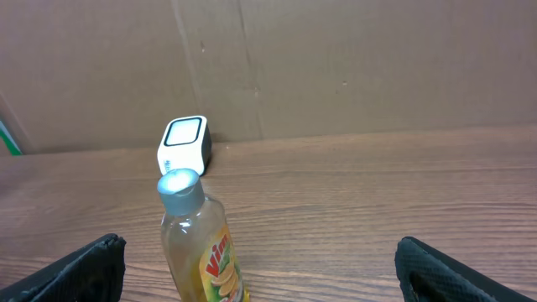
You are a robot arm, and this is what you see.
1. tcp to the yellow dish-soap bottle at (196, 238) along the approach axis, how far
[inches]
3.6 inches in the pointing direction.
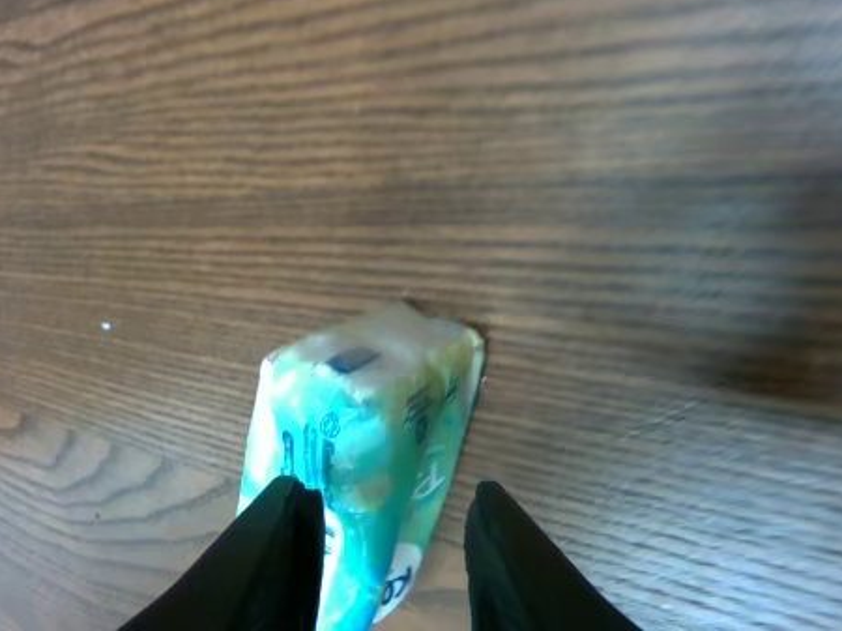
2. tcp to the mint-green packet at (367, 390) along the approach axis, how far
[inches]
0.5 inches in the pointing direction.
